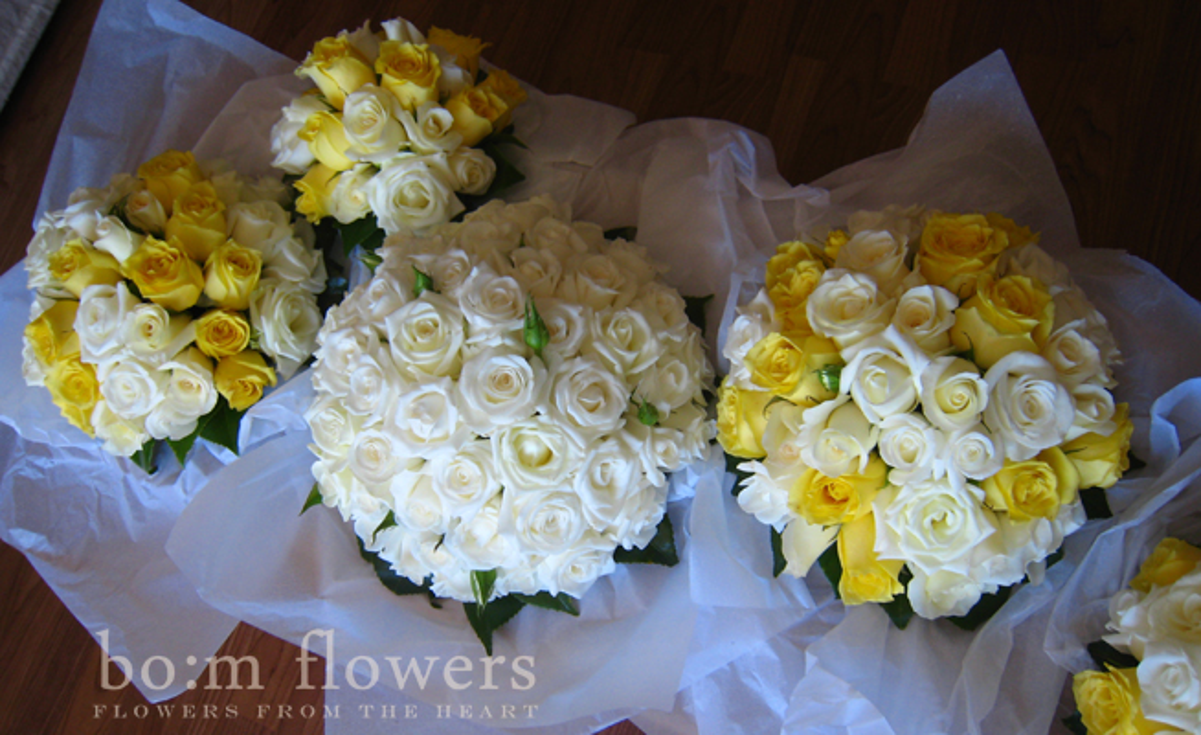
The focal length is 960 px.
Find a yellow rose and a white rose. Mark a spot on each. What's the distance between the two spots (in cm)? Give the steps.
Yellow rose: pixel (1034, 486), depth ~ 59.5 cm
White rose: pixel (931, 526), depth ~ 60.5 cm
Gap across the image ~ 6.6 cm
Depth gap = 60.5 - 59.5 = 1.0 cm
Distance = sqrt(gap across the image**2 + depth gap**2) = sqrt(6.6**2 + 1.0**2) = 6.7 cm
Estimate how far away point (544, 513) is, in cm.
63.0
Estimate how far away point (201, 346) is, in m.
0.772
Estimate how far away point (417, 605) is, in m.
0.797
